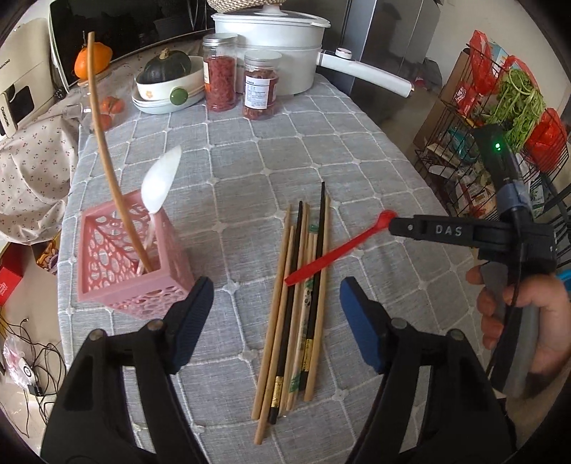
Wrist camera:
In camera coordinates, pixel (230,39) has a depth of twenty-four centimetres.
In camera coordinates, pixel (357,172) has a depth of thirty-one centimetres.
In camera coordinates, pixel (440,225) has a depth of twelve centimetres.
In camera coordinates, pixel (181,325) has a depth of seven centimetres.
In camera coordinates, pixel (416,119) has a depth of one hundred nine centimetres.
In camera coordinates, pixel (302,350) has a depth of eighteen centimetres.
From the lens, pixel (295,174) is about twenty-nine centimetres away.
